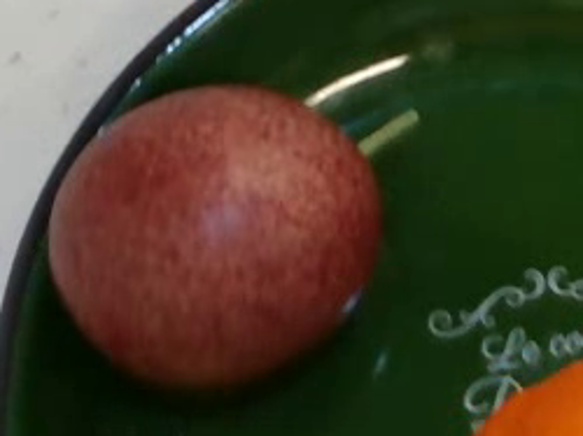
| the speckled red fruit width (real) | 7cm |
